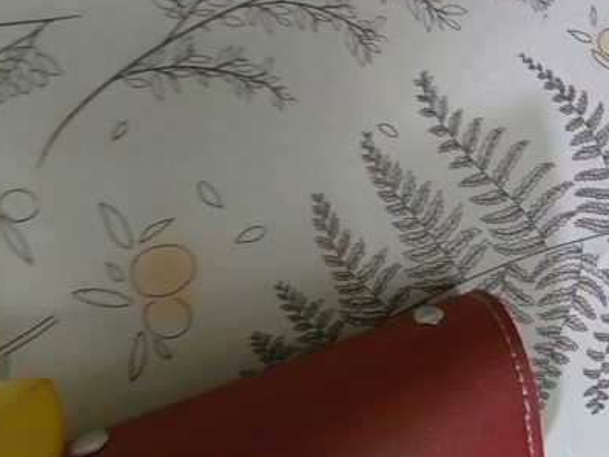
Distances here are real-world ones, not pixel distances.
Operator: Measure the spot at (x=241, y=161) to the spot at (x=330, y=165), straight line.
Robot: 2.0 centimetres
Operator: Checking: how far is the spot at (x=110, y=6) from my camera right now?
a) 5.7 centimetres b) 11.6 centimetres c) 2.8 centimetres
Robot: b) 11.6 centimetres
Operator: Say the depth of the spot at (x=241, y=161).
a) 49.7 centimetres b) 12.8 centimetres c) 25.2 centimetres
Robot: b) 12.8 centimetres
